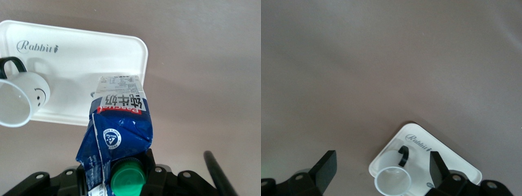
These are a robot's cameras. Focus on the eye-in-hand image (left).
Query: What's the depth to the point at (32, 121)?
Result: roughly 39.8 centimetres
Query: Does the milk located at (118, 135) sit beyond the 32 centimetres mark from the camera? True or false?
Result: false
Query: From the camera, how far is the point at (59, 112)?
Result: roughly 38.7 centimetres
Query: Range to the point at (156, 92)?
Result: roughly 37.2 centimetres
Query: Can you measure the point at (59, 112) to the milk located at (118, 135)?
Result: roughly 30.2 centimetres
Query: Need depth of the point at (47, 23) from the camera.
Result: roughly 31.3 centimetres
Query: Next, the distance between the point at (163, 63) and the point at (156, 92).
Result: roughly 6.9 centimetres
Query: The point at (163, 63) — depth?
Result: roughly 34.6 centimetres
